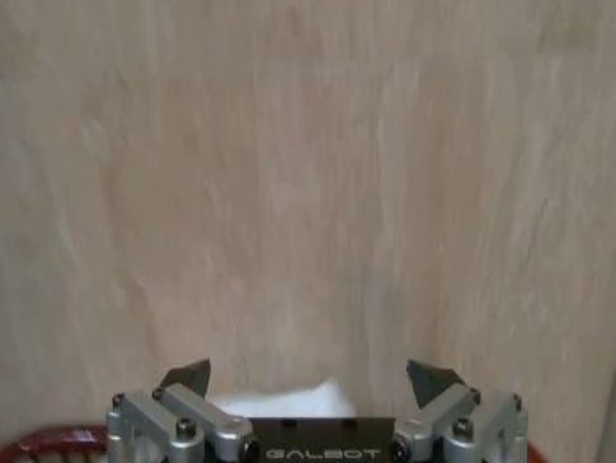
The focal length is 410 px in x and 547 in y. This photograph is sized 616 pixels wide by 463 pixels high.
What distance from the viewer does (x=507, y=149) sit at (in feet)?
1.002

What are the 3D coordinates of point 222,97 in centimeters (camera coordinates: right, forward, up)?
(-6.1, 29.2, 7.3)

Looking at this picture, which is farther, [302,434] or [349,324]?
[349,324]

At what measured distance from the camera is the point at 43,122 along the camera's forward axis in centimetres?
29.6

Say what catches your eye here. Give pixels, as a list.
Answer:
- white towel [285, 403]

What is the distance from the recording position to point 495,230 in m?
0.323

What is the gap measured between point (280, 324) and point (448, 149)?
0.554ft

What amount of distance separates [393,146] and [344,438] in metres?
0.206

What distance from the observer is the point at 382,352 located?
35.0cm

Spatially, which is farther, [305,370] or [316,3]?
[305,370]

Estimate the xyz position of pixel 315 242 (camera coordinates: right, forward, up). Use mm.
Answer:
(6, 326, -6)

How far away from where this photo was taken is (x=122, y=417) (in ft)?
0.462

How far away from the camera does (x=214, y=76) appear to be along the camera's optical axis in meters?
0.289

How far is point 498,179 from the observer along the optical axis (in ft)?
1.025

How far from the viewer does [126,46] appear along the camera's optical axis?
0.924 feet

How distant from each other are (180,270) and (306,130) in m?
0.134

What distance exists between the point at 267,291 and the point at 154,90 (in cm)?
14.5

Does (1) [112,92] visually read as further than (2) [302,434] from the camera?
Yes
